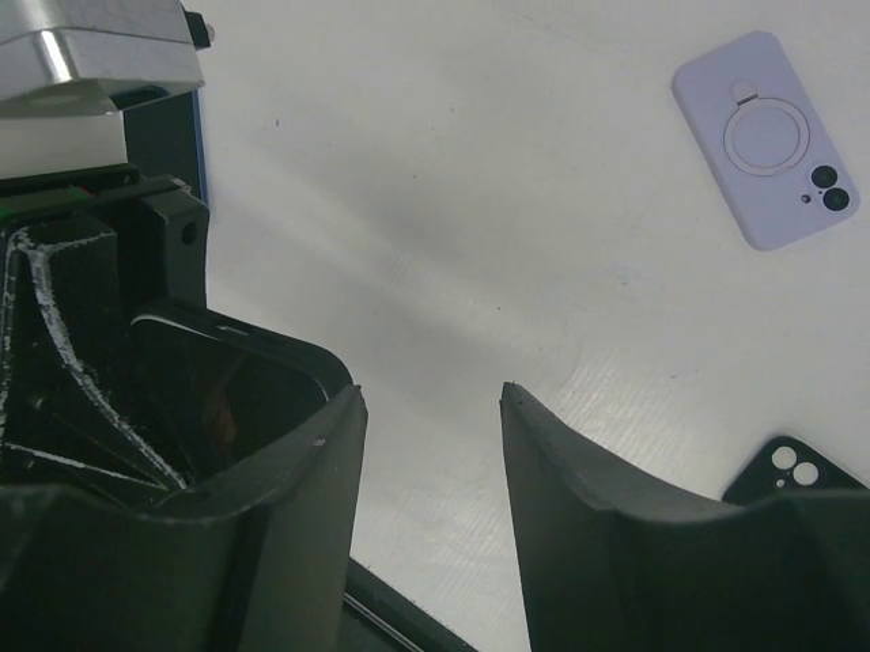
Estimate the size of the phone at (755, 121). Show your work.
True size ≈ 15.1 cm
Edges: (719, 49), (811, 234)
Size in pixels = √((811 - 719)² + (234 - 49)²) = 207 px
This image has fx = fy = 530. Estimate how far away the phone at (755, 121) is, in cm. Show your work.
Depth = focal length · true size / size in pixels = 530 · 15.1 / 207 = 38.7 cm
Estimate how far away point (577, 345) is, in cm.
40.3
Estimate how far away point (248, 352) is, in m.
0.149
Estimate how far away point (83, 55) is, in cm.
11.1
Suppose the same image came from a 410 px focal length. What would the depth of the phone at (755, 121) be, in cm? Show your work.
Depth = focal length · true size / size in pixels = 410 · 15.1 / 207 = 29.9 cm
